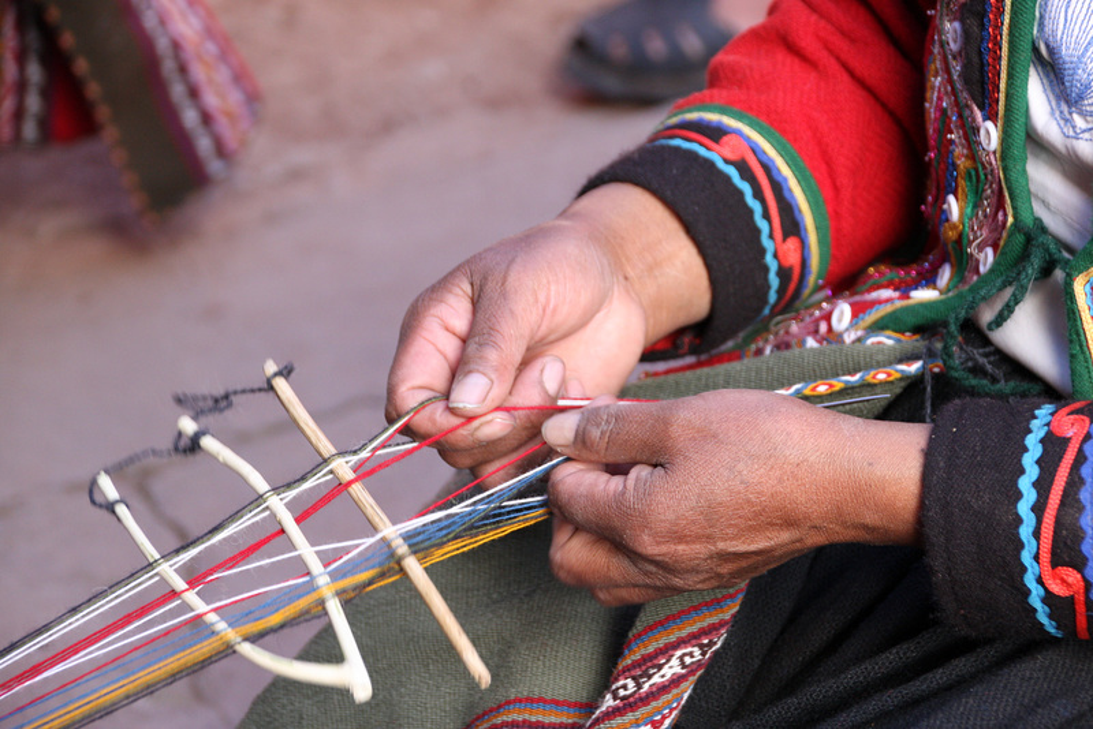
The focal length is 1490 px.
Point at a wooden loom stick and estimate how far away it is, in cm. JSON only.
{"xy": [381, 526], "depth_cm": 47.8}
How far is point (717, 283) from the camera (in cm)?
58.8
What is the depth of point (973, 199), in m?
0.535
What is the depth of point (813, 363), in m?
0.541
